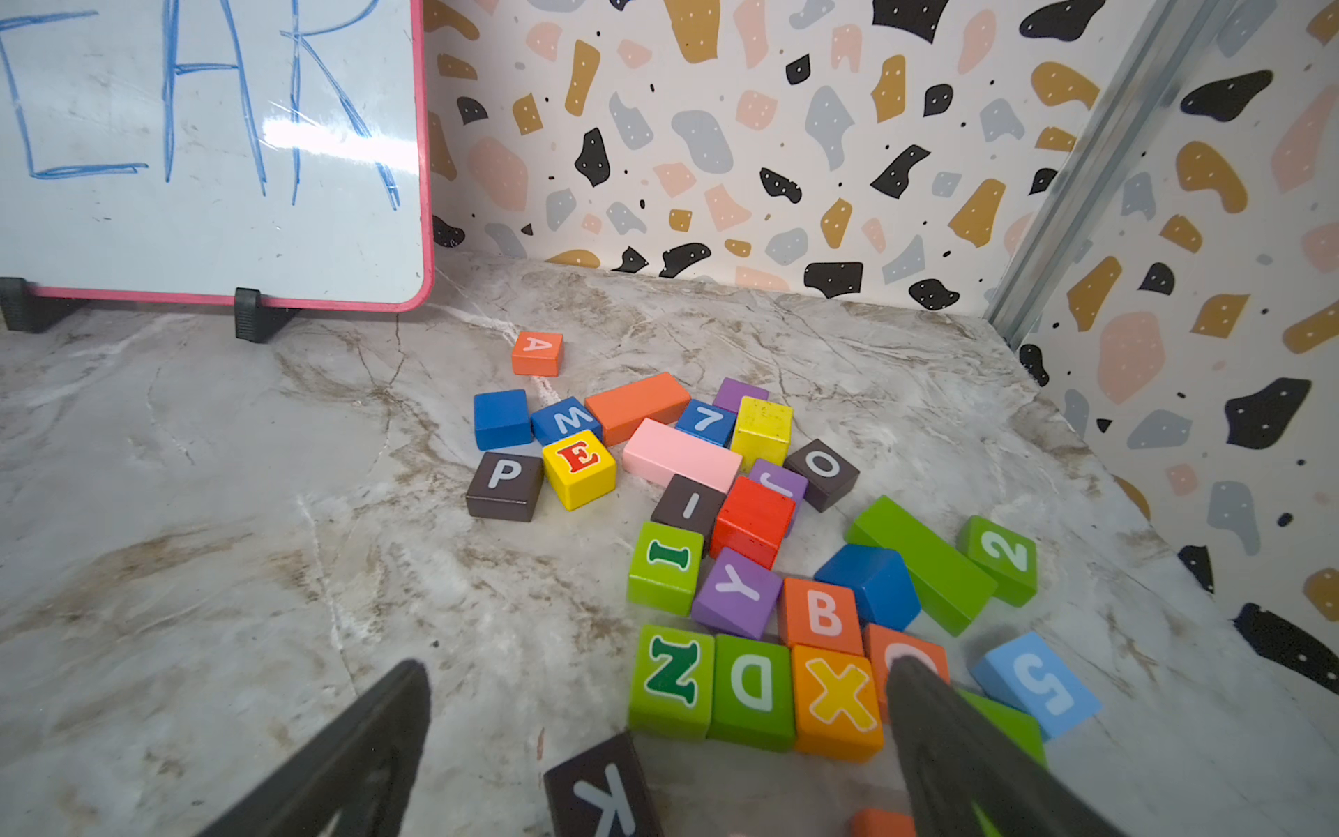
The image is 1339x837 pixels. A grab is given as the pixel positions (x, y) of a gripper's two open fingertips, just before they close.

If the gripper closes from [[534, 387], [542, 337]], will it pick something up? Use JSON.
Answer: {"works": true}

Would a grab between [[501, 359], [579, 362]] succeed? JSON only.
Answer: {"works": true}

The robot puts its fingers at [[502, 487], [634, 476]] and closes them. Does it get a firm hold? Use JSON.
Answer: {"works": false, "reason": "finger_hits_object"}

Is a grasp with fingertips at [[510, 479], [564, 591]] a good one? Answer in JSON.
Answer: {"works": false, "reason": "finger_hits_object"}

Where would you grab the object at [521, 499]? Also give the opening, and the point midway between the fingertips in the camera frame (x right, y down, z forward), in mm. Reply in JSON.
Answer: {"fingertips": [[464, 485], [626, 494]], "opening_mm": 82, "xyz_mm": [-58, 35, 241]}

